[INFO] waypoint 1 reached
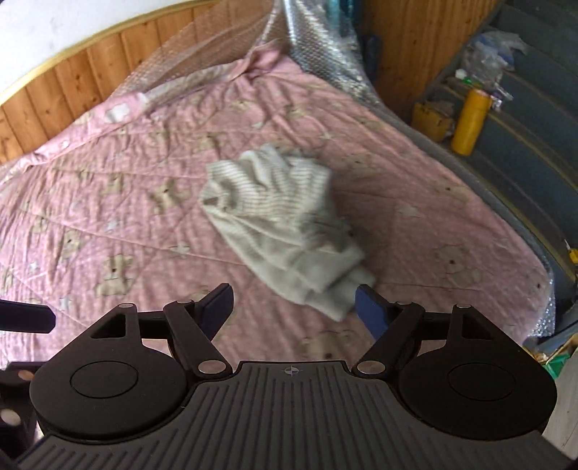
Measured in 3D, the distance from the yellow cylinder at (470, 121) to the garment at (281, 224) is 104.8 cm.
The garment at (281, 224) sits 27.7 cm from the camera.
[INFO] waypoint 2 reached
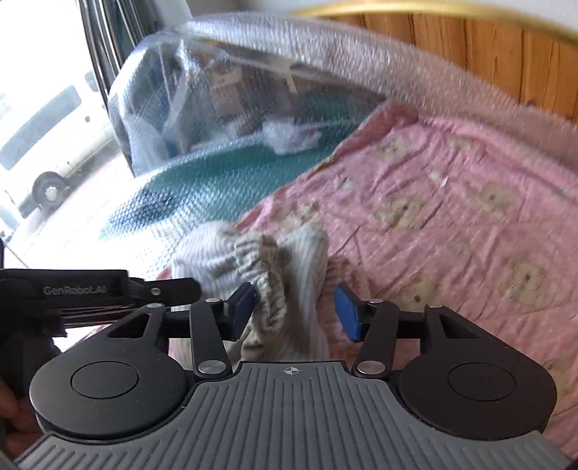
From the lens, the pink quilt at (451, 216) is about 28.5 cm away.
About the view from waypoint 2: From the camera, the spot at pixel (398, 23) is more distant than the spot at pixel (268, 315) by 18.7 cm.
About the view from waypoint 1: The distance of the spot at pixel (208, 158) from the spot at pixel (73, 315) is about 29.1 cm.
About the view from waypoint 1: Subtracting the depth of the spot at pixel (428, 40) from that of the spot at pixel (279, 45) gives -29.9 cm.
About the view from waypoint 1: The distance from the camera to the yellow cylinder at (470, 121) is 88.3 cm.
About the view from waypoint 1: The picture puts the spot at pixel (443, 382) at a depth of 4.7 cm.
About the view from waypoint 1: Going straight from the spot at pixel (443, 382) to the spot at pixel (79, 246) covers 41.4 cm.
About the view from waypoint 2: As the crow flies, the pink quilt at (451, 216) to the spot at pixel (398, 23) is 32.2 cm.
